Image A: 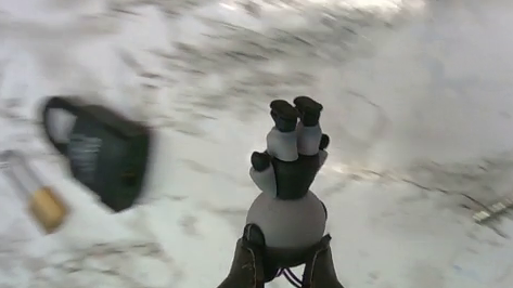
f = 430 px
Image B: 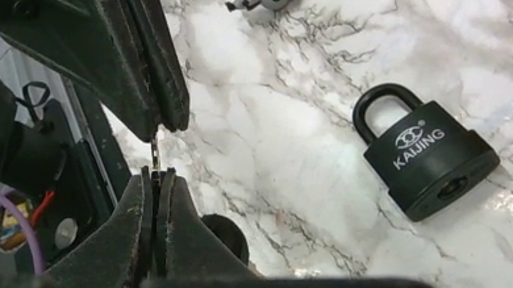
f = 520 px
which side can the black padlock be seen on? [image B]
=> right
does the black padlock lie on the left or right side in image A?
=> left
